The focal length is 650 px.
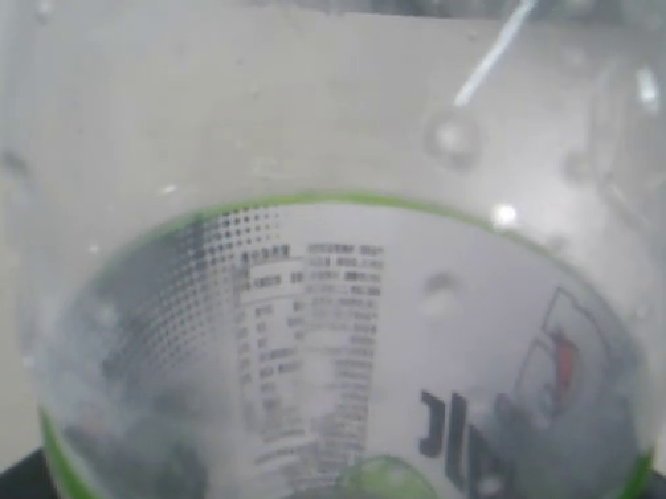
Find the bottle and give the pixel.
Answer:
(338, 346)

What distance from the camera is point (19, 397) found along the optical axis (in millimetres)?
269

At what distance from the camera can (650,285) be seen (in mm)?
311

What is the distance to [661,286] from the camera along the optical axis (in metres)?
0.310

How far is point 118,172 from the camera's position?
1.232 ft

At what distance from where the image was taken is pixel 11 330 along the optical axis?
30.6 centimetres

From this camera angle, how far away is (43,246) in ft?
1.147

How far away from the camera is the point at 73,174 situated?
379mm
